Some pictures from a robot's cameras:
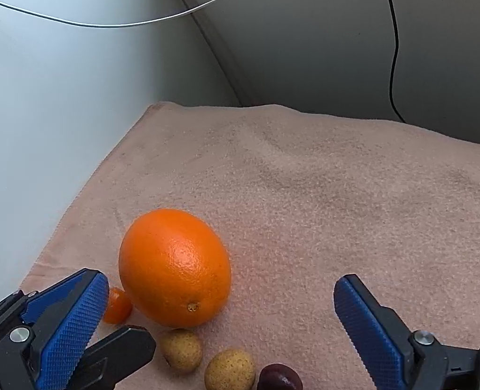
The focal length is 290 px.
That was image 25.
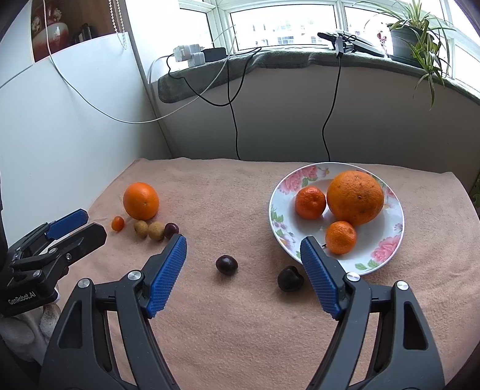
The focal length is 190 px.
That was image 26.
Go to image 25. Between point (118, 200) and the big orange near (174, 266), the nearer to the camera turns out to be the big orange near (174, 266).
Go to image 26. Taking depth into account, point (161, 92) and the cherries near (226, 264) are 497 mm apart.
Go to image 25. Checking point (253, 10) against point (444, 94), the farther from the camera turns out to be point (253, 10).
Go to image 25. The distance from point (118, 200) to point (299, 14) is 285 mm.
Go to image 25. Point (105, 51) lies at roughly 276 mm from the camera.
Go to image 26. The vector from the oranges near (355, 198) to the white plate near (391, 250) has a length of 74 mm.
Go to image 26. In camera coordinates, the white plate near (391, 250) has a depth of 148 mm.
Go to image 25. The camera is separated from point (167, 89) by 364 mm.
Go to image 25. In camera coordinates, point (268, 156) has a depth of 219 mm.
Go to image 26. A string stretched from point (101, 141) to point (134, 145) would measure 117 mm.
